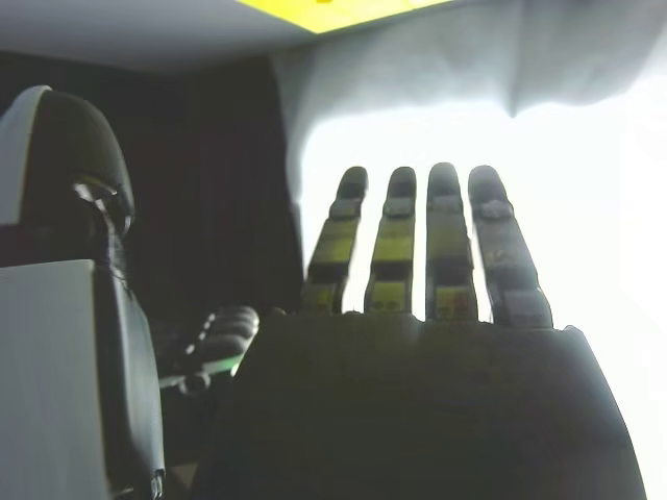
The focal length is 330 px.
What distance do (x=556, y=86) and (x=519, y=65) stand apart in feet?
0.144

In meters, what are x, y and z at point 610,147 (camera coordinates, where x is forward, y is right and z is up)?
(0.306, 0.247, 0.102)

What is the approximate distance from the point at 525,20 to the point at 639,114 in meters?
0.143

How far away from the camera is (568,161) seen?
1.074ft

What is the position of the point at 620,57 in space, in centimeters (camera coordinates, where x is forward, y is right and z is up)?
(28.5, 24.3, 17.9)

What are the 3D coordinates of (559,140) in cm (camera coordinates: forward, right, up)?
(32.7, 20.9, 11.6)

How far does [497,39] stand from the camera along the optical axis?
0.336 metres

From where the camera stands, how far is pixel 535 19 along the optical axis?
315 mm

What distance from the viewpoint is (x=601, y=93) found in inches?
11.79

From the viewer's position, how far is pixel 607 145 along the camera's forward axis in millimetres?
307

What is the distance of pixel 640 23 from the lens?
0.271 metres

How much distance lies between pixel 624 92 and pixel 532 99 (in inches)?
3.11

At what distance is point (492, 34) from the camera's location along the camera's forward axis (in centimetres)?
33.8

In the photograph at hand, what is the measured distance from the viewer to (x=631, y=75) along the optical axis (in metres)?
0.284

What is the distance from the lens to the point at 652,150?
0.947 ft
